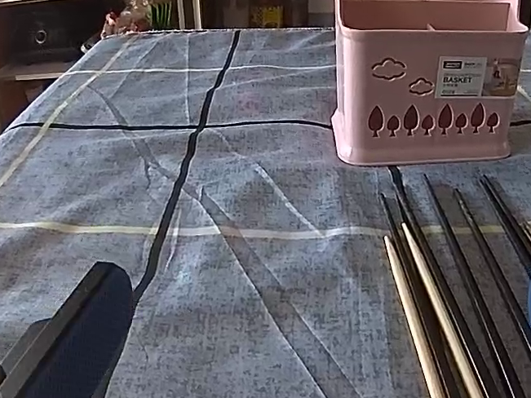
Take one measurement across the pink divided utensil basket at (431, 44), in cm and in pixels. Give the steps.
Physical size: about 14.4 cm
Opposite edges: (337, 65), (520, 66)
Apparent size = sqrt((520 - 337)^2 + (66 - 65)^2) = 183 px
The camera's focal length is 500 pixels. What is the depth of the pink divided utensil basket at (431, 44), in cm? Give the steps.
Depth = focal length * physical size / apparent size = 500 * 14.4 / 183 = 39.3 cm
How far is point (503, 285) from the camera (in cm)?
27.0
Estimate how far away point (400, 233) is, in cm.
31.7
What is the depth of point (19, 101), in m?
1.500
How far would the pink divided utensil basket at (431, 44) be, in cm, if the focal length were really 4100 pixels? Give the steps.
Depth = focal length * physical size / apparent size = 4100 * 14.4 / 183 = 322.6 cm
